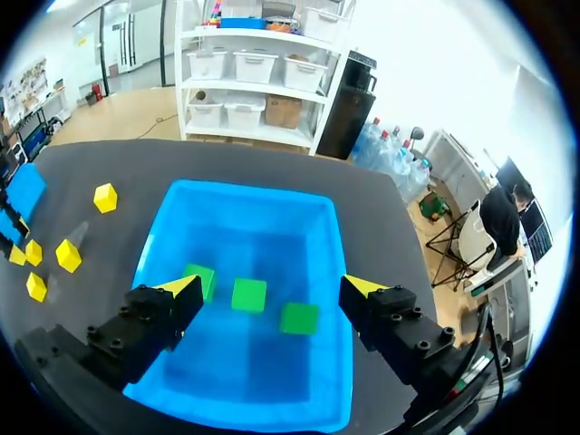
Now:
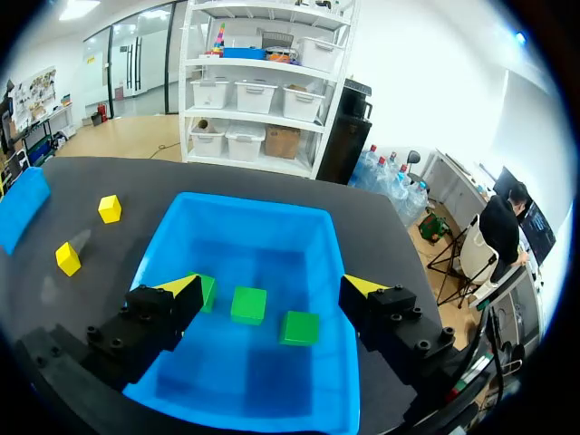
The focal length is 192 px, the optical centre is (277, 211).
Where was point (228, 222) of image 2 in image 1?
[227, 209]
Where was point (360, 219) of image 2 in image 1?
[362, 201]
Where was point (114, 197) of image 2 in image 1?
[109, 185]
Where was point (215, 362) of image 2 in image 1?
[218, 352]
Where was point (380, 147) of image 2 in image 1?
[383, 120]
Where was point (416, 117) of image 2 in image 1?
[422, 94]
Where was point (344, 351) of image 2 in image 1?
[341, 346]
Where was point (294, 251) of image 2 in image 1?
[295, 237]
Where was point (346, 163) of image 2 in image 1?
[348, 135]
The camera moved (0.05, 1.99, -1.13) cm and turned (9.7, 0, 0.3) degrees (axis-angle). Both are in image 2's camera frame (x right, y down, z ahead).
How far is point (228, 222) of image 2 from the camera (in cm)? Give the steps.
In image 1: (227, 209)
Lens distortion: small
Without the rotation = (227, 209) rotated by (-9.7, 0, -0.3) degrees = (226, 242)
Parallax in y = 242 − 222 = 20 px
Pixels from centre = 242 − 211 = 31 px
Depth = (focal length × move down − pixels from centre × move ahead) ÷ parallax = (192 × 1.99 − 31 × (-1.13)) ÷ 20 = (382.08 − (-35.03)) ÷ 20 = 417.11 ÷ 20 = 20.9 cm
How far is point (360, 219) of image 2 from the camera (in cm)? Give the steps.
In image 1: (362, 201)
Lens distortion: too large to triangulate
Depth by eye ≈ 32.2 cm
